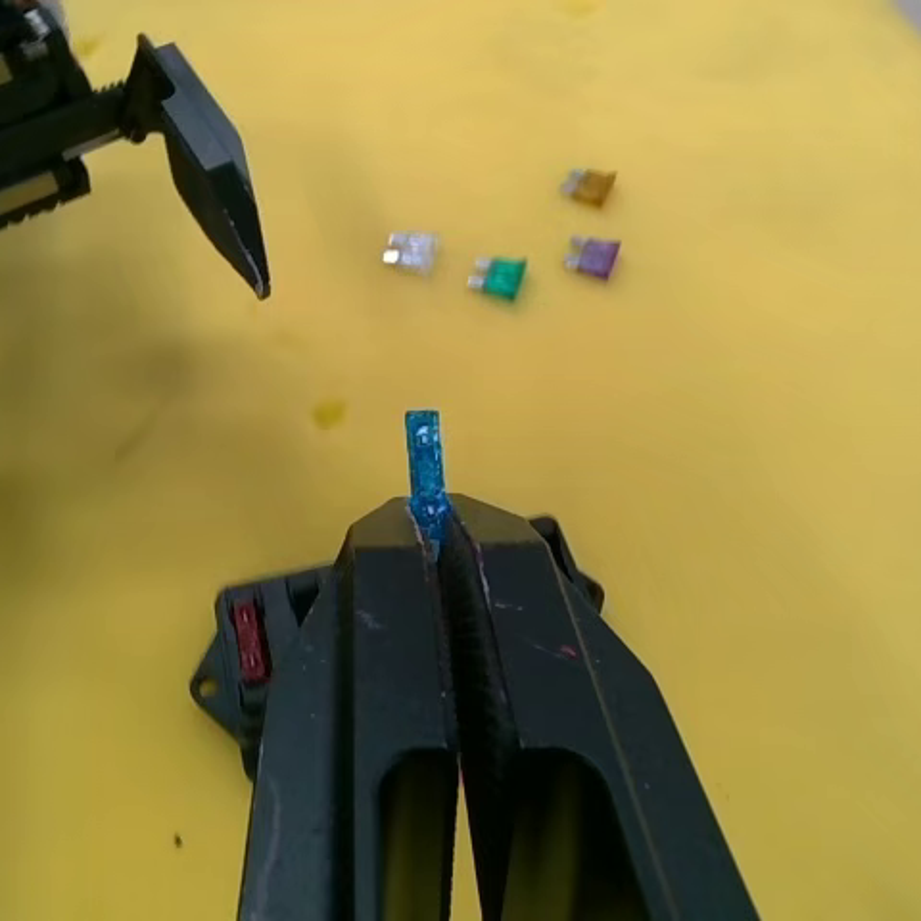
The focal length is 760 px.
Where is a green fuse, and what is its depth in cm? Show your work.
Location: (499, 277)
Endpoints: (476, 267), (520, 281)
Size in pixels = √((520 - 476)² + (281 - 267)²) = 46 px
Actual size ≈ 1.7 cm
Distance = focal length × actual size / size in pixels = 760 × 1.7 / 46 = 28.1 cm
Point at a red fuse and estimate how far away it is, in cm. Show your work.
Location: (248, 622)
Endpoints: (244, 603), (257, 683)
Size in pixels = √((257 - 244)² + (683 - 603)²) = 81 px
Actual size ≈ 1.8 cm
Distance = focal length × actual size / size in pixels = 760 × 1.8 / 81 = 16.9 cm
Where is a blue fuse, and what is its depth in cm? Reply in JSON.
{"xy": [430, 503], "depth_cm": 9.0}
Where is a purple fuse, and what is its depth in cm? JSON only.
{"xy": [593, 258], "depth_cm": 27.4}
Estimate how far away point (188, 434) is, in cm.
23.6
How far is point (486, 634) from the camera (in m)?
0.068
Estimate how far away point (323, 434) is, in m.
0.237
